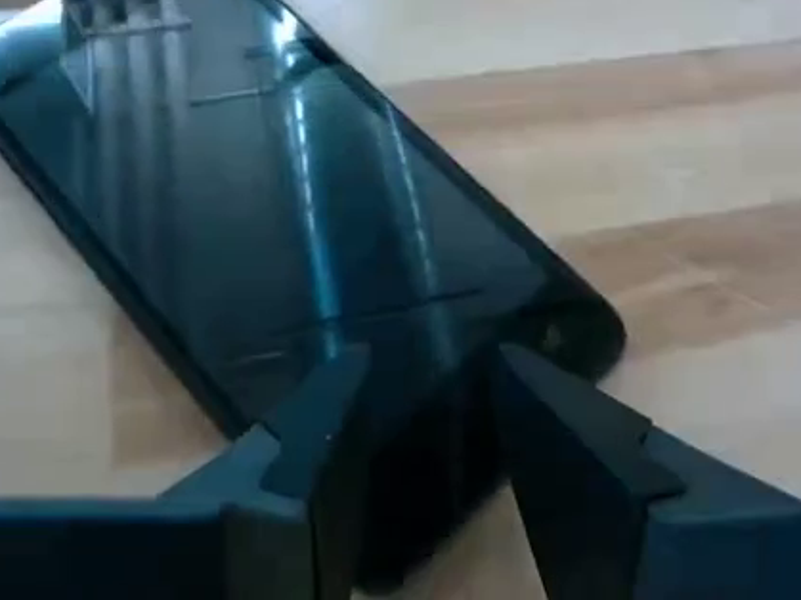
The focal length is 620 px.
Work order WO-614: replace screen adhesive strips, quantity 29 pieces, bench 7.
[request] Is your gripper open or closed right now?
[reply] It's open.
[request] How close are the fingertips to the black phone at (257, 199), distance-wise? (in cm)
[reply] approximately 5.5 cm
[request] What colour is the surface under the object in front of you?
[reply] It is a light tan wood colour with some browner strips.
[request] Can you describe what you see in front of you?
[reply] A dark, glossy smartphone is lying on a light wooden surface, with bright streaks of light reflected in its screen. The two dark fingers of my gripper reach in from the bottom of the view, in front of the phone's near end.
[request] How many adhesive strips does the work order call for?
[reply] The work order calls for 29 pieces.
